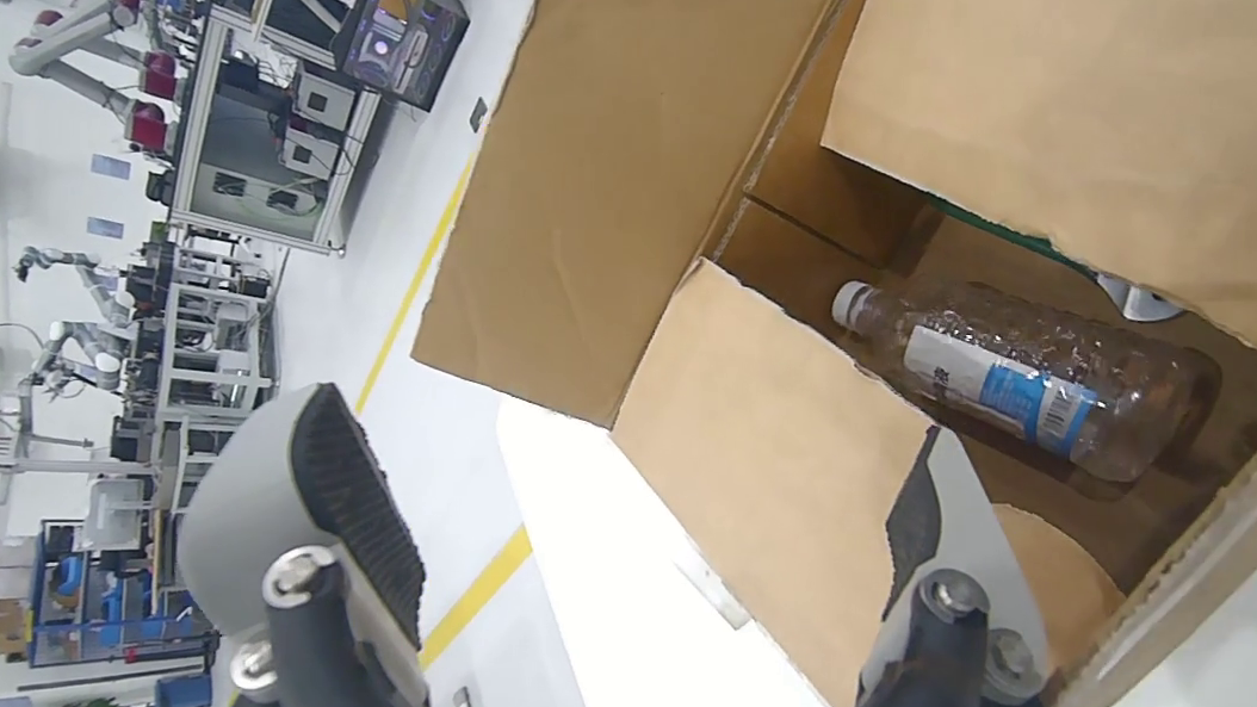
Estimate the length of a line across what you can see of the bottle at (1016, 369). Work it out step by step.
Real span ≈ 6.4 cm
Opposite edges: (998, 427), (1037, 305)
Span in pixels = √((1037 - 998)² + (427 - 305)²) = 128 px
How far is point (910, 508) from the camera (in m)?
0.108
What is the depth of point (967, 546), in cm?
9.1
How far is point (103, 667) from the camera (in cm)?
475.7
